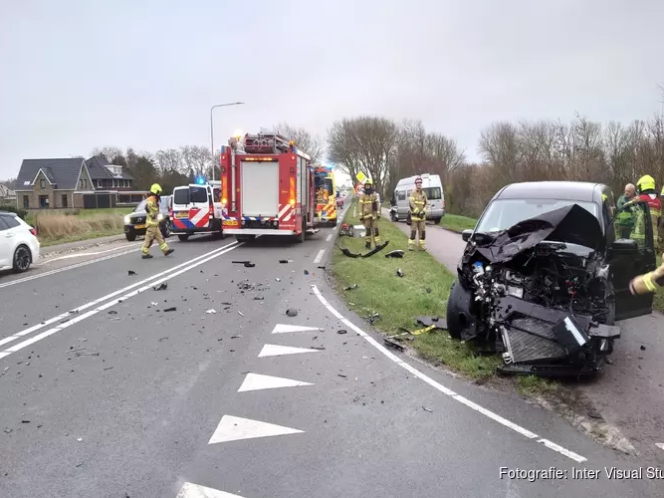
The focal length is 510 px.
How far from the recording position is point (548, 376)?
4823 mm

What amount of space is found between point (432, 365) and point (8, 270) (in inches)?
467

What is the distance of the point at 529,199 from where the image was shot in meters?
6.51

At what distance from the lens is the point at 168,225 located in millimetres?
22356

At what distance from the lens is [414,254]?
14410mm

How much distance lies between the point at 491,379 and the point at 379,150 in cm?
6620

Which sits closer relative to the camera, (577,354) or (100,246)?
(577,354)

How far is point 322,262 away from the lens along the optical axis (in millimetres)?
13319

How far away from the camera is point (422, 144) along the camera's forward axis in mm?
67245

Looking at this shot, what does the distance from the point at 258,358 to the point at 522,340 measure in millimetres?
2748

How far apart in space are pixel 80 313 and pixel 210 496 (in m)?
5.65

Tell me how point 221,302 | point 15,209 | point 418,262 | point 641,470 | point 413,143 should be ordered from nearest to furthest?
point 641,470
point 221,302
point 418,262
point 15,209
point 413,143

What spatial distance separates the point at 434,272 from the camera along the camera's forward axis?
1124 centimetres

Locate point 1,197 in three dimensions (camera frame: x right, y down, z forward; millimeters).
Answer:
(-48122, -7474, 73518)

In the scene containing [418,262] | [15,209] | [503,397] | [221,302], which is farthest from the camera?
[15,209]

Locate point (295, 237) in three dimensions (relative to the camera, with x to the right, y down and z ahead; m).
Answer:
(-1.37, -0.43, 18.90)

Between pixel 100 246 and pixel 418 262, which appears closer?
pixel 418 262

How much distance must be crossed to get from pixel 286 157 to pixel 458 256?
21.1ft

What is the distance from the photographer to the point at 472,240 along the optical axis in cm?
583

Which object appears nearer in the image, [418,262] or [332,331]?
[332,331]

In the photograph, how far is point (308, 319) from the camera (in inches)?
288

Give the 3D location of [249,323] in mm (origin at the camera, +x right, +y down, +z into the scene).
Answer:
(-1157, 1039, 7092)

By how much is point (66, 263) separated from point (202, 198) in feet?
20.9
